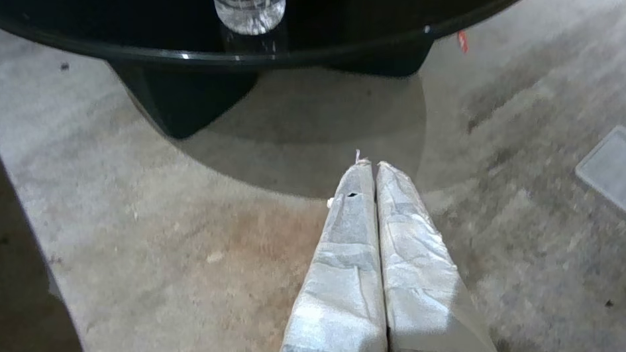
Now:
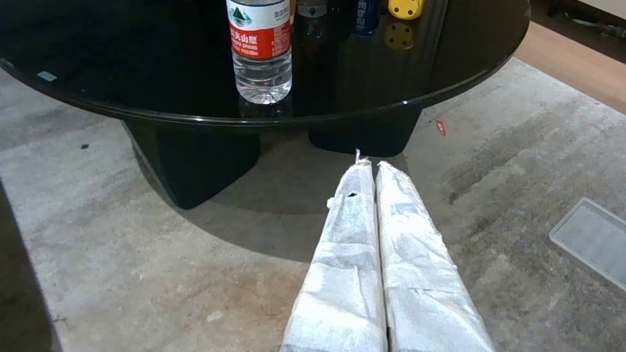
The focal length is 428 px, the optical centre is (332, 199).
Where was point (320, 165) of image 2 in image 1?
[326, 87]
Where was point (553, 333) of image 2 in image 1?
[570, 276]
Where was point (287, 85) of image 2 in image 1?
[280, 5]
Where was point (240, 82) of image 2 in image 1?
[220, 5]
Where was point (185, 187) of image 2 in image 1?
[176, 116]
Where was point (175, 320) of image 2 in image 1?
[174, 261]
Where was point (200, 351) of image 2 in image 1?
[201, 294]
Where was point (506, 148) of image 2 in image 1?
[535, 67]
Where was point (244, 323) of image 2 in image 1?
[245, 264]
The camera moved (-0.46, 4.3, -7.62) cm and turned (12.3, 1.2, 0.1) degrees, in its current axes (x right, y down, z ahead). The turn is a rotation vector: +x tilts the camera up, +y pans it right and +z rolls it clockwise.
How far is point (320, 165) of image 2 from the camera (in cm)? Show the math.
In image 1: (326, 87)
Lens distortion: small
Corrected for the turn = (326, 87) rotated by (-12.3, -1.2, -0.1) degrees = (317, 181)
Shift in y = 181 - 165 = 16 px
Pixels from centre = 181 - 199 = -18 px
Depth = (focal length * move down - pixels from centre * move ahead) / shift = (428 * 4.3 - (-18) * (-7.62)) / 16 = (1840.4 - 137.16) / 16 = 1703.24 / 16 = 106.5 cm
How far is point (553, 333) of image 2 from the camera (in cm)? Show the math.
In image 1: (570, 276)
Lens distortion: small
Corrected for the turn = (570, 276) rotated by (-12.3, -1.2, -0.1) degrees = (573, 374)
Shift in y = 374 - 333 = 41 px
Pixels from centre = 374 - 199 = 175 px
Depth = (focal length * move down - pixels from centre * move ahead) / shift = (428 * 4.3 - 175 * (-7.62)) / 41 = (1840.4 - (-1333.5)) / 41 = 3173.9 / 41 = 77.4 cm
